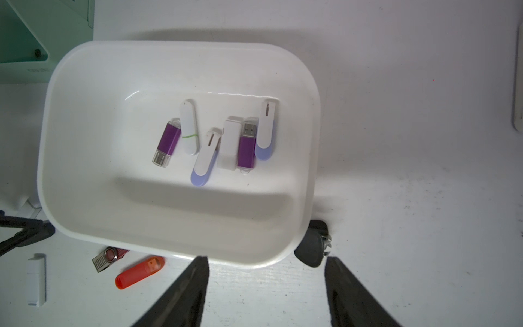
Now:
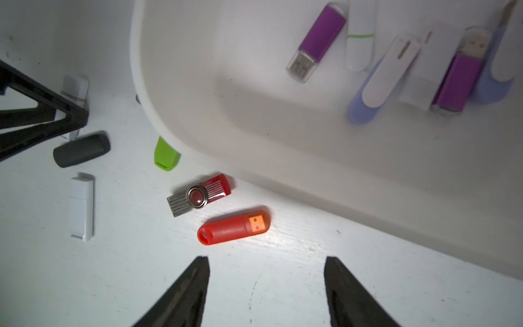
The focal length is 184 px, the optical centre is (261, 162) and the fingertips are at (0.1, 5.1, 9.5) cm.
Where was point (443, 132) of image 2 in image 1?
[250, 180]
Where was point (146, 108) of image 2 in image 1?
[48, 216]
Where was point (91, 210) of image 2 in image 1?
[43, 280]
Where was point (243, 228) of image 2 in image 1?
[144, 271]
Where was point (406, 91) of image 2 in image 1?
[219, 162]
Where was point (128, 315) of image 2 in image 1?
out of view
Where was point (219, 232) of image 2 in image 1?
[129, 278]
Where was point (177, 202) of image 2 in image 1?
[98, 261]
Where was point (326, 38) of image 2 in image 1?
[170, 141]
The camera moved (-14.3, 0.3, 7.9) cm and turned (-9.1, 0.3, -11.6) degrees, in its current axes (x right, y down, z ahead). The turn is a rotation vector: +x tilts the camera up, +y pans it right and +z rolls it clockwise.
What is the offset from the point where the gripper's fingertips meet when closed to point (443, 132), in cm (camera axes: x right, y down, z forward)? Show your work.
Match in image 1: (250, 180)
Lens distortion: small
With the camera's turn undone = (250, 180) rotated by (9.1, -0.3, 11.6) degrees = (249, 148)
Disparity in x = 249 − 443 = -194 px
Pixels from centre = 249 − 261 = -12 px
Depth = (focal length × move right − pixels from centre × move ahead) ÷ disparity = (184 × (-14.3) − (-12) × 7.9) ÷ (-194) = (-2631.2 − (-94.8)) ÷ (-194) = -2536.4 ÷ (-194) = 13.1 cm
Right of the camera = (x − centre x) × depth ÷ focal length = (443 − 261) × 13.1 ÷ 184 = 13.0 cm
Down from the camera = (y − centre y) × depth ÷ focal length = (132 − 162) × 13.1 ÷ 184 = -2.1 cm
From the fingertips = (right, down, depth) − fingertips = (13.0, -2.1, 13.1) − (0.1, 5.1, 9.5) = (12.9, -7.2, 3.6) cm
Between the fingers? no
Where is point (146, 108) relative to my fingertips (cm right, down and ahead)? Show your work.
Match in image 1: (48, 216)
Lens distortion: small
With the camera's turn undone = (48, 216) rotated by (9.1, -0.3, 11.6) degrees = (45, 143)
Disparity in x = 45 − 146 = -101 px
Pixels from centre = 45 − 261 = -216 px
Depth = (focal length × move right − pixels from centre × move ahead) ÷ disparity = (184 × (-14.3) − (-216) × 7.9) ÷ (-101) = (-2631.2 − (-1706.4)) ÷ (-101) = -924.8 ÷ (-101) = 9.2 cm
Right of the camera ≈ -5.8 cm
Down from the camera ≈ -2.5 cm
From the fingertips = (right, down, depth) − fingertips = (-5.8, -2.5, 9.2) − (0.1, 5.1, 9.5) = (-5.9, -7.6, -0.3) cm
Between the fingers? no
